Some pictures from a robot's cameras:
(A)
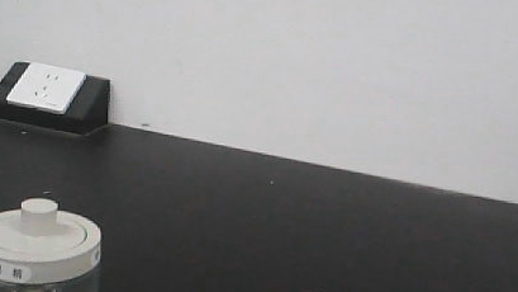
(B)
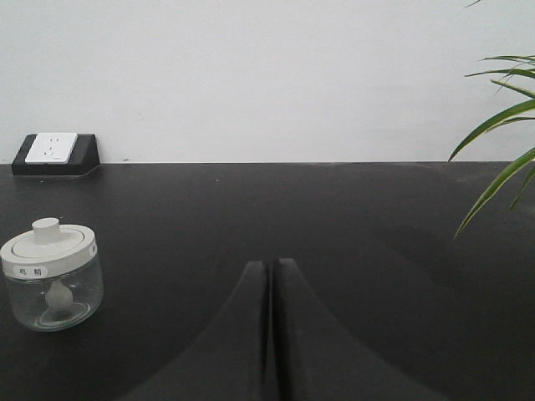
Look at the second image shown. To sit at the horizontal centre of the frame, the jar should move right.
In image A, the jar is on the left.
